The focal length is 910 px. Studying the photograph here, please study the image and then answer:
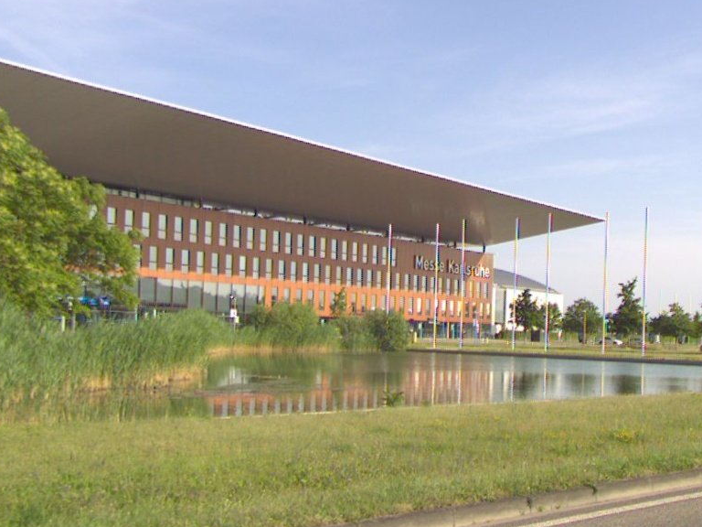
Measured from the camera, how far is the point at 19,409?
1584 centimetres

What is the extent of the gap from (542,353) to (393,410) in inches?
2404

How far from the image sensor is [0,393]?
52.2 feet

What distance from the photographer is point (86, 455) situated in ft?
39.5

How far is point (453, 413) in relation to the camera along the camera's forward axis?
18214 mm

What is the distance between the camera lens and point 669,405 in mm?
21733

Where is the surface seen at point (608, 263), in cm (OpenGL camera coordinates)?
(2220, -4, -7847)

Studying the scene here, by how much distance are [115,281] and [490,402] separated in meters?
41.6

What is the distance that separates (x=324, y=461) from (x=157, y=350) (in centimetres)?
1712

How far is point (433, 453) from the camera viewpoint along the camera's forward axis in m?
13.1

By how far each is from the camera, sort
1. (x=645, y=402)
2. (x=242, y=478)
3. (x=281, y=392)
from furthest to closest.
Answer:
(x=281, y=392) > (x=645, y=402) > (x=242, y=478)

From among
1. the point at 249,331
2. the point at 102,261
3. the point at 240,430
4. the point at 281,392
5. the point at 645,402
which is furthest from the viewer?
the point at 249,331

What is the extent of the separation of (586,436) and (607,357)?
61.4 meters

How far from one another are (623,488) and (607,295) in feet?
236

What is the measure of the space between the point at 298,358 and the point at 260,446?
63929 mm

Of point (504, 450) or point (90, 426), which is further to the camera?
point (90, 426)

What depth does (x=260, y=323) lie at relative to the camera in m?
76.0

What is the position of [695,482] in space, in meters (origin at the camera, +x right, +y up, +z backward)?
(3.72, -2.28, -9.63)

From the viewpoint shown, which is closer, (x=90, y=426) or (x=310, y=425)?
(x=90, y=426)

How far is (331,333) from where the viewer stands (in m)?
78.9

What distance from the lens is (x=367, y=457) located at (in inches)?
498

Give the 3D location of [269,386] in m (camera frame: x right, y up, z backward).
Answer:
(-2.63, -3.81, -28.88)

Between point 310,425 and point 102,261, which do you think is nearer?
point 310,425
